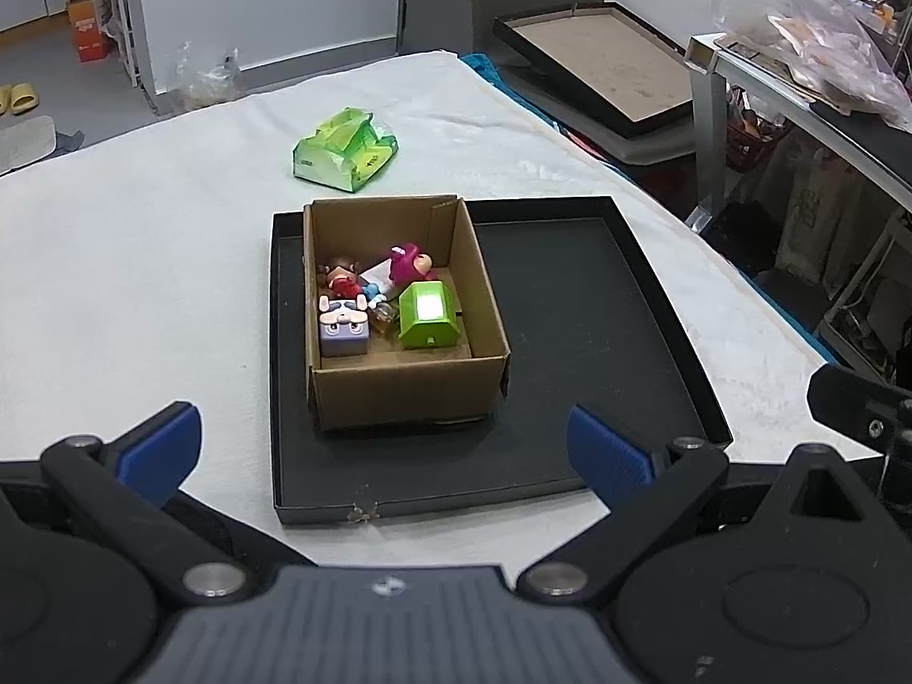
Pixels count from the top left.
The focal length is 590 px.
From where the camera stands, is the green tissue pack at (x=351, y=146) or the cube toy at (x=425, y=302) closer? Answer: The cube toy.
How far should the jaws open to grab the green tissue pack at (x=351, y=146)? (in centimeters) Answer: 9.3 cm.
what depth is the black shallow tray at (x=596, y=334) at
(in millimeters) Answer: 561 mm.
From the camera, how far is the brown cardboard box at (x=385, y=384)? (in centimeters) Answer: 41.7 cm.
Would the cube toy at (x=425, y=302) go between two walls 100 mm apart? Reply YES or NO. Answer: YES.
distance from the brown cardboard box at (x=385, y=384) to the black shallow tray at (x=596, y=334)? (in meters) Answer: 0.256 m.
